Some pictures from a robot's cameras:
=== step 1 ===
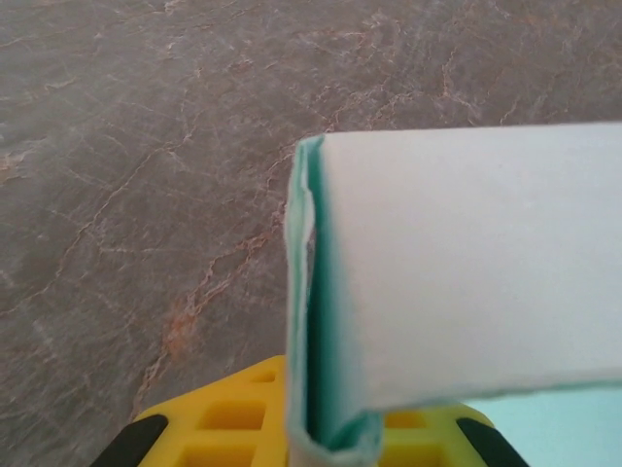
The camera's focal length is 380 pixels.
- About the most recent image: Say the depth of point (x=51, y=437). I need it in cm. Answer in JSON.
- {"result_cm": 11}
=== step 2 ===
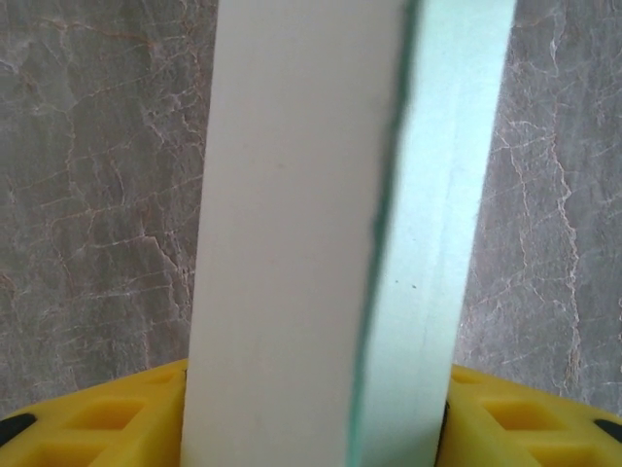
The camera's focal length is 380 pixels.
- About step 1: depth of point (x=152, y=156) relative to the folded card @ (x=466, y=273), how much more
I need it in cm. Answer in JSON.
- {"result_cm": 13}
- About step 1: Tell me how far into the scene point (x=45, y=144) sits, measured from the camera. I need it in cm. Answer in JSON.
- {"result_cm": 17}
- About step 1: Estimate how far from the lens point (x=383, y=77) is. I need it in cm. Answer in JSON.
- {"result_cm": 24}
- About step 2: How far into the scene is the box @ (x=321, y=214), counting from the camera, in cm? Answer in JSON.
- {"result_cm": 6}
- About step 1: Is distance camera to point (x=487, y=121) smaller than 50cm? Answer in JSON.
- {"result": true}
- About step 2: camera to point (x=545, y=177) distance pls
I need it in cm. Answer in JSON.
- {"result_cm": 17}
